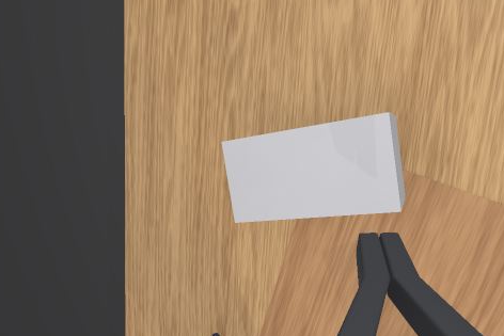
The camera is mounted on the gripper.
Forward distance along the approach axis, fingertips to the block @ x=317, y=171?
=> about 1.5 in
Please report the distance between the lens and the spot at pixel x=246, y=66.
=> about 8.1 in
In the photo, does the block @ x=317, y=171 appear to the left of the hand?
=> yes
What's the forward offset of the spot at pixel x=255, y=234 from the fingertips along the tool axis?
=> about 2.5 in
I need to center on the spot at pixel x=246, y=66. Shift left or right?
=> left
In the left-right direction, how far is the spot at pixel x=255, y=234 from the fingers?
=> 2.3 in to the left
